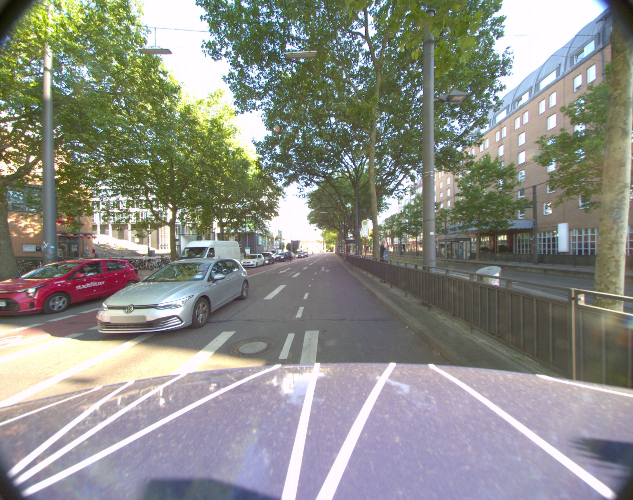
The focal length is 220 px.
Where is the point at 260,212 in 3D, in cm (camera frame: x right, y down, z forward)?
(-759, -530, 2931)

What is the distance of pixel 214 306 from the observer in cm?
535

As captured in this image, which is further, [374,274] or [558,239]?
[558,239]

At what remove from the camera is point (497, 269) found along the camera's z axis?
17631mm

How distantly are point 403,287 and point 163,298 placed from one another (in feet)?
19.3

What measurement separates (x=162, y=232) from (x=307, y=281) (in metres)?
65.6

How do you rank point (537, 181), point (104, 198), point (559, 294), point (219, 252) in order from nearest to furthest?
point (559, 294)
point (219, 252)
point (104, 198)
point (537, 181)

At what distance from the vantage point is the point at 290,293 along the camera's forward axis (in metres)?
8.89

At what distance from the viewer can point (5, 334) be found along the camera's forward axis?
16.5 ft

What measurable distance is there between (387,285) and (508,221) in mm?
21688

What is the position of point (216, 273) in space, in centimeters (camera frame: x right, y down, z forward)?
(-286, 60, 629)

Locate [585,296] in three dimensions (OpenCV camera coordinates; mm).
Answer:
(9329, 1547, 7752)

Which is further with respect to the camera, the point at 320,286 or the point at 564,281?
the point at 564,281

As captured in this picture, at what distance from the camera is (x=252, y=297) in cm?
824

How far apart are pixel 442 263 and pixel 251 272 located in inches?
824

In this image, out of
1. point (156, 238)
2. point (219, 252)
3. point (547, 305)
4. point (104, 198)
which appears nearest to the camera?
point (547, 305)

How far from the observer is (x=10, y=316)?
565 centimetres

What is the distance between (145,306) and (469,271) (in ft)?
62.4

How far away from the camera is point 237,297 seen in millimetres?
6754

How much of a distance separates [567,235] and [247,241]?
58.9m

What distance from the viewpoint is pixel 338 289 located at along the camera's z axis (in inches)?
371

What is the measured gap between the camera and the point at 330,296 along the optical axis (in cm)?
816

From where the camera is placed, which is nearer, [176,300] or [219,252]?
[176,300]
